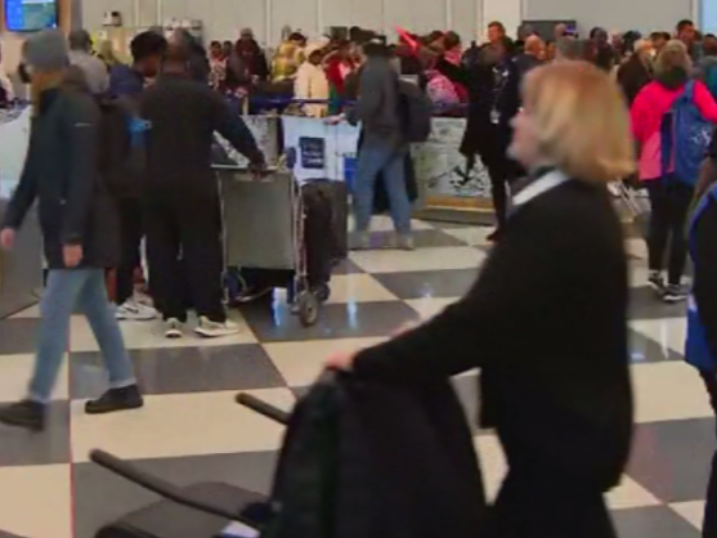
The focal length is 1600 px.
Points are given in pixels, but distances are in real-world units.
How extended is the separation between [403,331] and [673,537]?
2206mm

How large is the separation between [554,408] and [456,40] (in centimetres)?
1167

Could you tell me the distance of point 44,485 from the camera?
558 cm

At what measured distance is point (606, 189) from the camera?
3.18m

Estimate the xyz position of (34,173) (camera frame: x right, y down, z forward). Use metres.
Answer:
(-1.26, -0.37, 6.27)

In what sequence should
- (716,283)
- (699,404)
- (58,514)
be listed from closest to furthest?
(716,283)
(58,514)
(699,404)

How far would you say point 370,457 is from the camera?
2.93 m

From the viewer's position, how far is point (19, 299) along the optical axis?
8960mm

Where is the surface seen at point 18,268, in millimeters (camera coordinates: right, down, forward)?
(-1886, -5, 8978)

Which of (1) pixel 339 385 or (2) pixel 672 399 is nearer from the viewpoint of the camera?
(1) pixel 339 385

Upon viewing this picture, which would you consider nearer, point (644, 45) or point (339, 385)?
point (339, 385)

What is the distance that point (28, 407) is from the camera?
6.30 meters

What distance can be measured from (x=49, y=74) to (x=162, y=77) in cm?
145

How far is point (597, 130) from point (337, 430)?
76 centimetres

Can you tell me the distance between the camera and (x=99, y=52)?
15917 mm

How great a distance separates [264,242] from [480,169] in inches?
161

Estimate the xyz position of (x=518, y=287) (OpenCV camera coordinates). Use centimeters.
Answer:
(30, 3, 297)

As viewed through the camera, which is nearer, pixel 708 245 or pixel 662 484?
pixel 708 245

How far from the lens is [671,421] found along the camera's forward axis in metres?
6.30

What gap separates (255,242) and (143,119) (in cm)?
102

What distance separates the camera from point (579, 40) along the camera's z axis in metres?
10.1

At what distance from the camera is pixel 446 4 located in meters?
19.7

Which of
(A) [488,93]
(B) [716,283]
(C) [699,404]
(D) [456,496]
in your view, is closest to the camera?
(D) [456,496]
